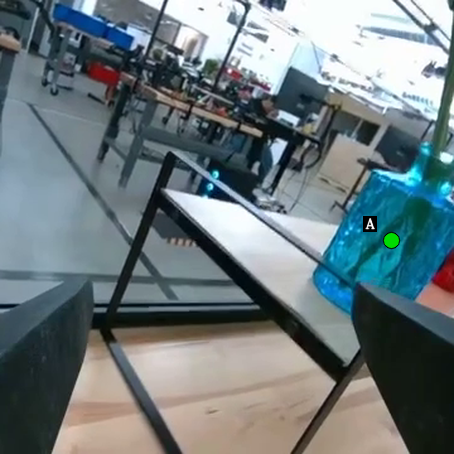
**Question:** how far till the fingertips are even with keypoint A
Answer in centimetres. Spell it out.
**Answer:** Thirteen centimetres.

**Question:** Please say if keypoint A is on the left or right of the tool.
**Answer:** Right.

